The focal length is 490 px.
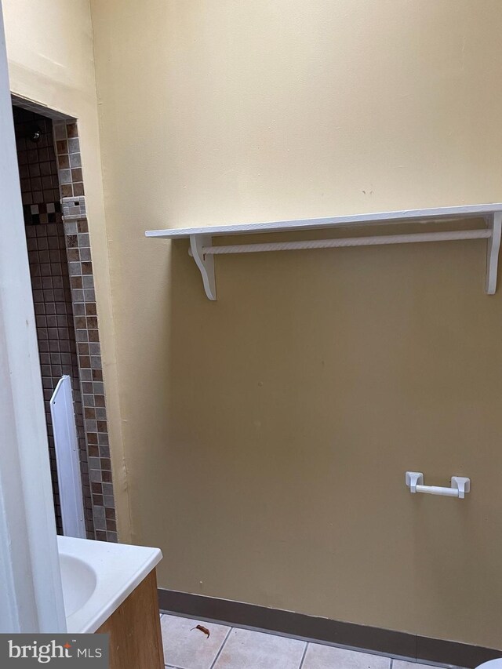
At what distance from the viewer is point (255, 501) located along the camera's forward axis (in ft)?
5.90

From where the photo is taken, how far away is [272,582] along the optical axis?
5.97 feet

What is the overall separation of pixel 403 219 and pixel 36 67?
1227 mm

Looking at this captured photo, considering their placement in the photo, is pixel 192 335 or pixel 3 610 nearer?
pixel 3 610

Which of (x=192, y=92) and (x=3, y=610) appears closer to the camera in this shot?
(x=3, y=610)

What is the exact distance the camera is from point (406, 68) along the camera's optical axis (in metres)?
1.44

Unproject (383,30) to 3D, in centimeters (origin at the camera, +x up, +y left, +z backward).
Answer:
(90, -40, -145)

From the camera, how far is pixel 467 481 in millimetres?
1529

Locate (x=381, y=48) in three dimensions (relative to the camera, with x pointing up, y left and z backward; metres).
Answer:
(0.86, -0.39, -1.46)

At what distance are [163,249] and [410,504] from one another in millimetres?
1233

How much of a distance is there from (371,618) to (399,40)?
6.17 ft

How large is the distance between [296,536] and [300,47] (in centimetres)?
165

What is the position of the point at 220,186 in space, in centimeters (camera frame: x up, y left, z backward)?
(51, 11, -169)

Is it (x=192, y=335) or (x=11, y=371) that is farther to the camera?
(x=192, y=335)

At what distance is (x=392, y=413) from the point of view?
1594mm

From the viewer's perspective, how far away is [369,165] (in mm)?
1521

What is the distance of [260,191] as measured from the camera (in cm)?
165

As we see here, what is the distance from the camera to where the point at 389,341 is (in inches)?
61.8

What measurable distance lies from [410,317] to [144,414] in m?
1.06

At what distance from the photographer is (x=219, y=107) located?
1648 millimetres

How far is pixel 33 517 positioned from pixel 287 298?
4.22 ft
